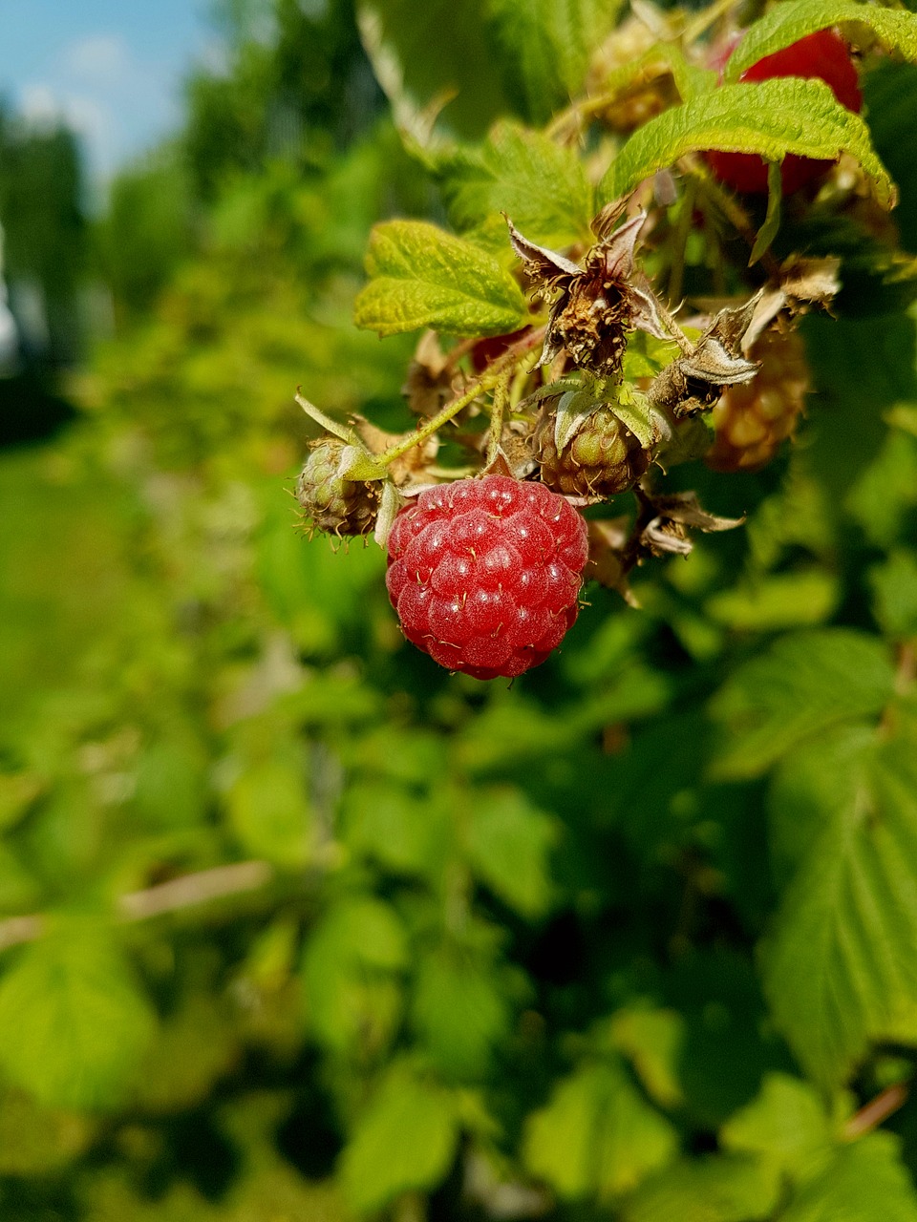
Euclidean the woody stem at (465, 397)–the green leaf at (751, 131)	3.4cm
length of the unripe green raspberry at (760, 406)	1.6cm
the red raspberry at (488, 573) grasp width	1.9cm
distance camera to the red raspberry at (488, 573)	12.7cm
